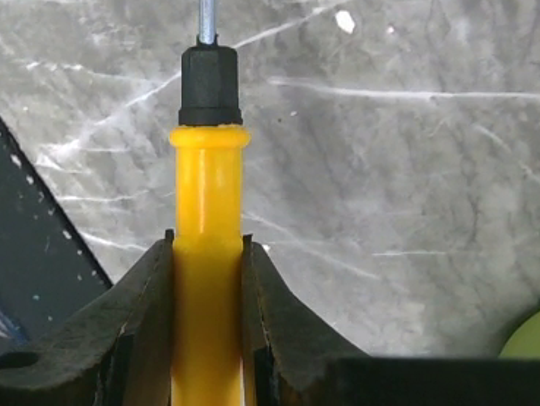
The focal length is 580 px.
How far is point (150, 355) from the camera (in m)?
0.079
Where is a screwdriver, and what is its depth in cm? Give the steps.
Pixel: (208, 138)
Edges: (176, 150), (242, 150)
Size in pixels = 242 - 176 = 66 px
Actual size ≈ 1.5 cm
Depth = focal length · actual size / size in pixels = 580 · 1.5 / 66 = 13.2 cm
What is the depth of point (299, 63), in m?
0.201
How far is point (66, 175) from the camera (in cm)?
23.7
